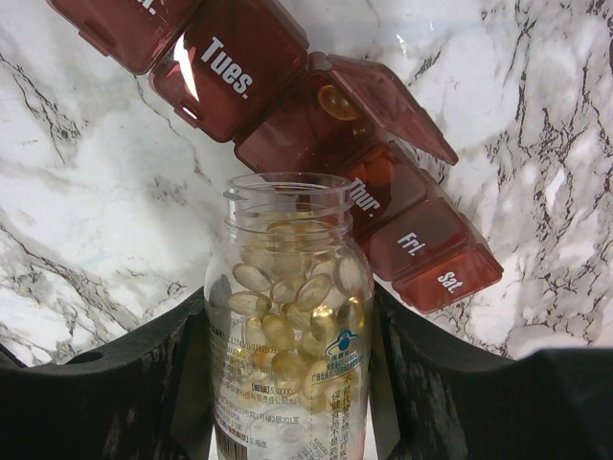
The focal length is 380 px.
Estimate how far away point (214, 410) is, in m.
0.10
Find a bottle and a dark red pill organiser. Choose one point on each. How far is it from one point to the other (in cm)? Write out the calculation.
Bottle: at (290, 287), depth ~ 9.6 cm
Dark red pill organiser: at (237, 72), depth ~ 10.0 cm
Offset in the image plane ~ 5.8 cm
Depth offset = 10.0 - 9.6 = 0.4 cm
Distance = sqrt(offset in the image plane**2 + depth offset**2) = sqrt(5.8**2 + 0.4**2) = 5.8 cm
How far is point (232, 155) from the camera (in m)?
0.14
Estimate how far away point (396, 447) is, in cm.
7.4
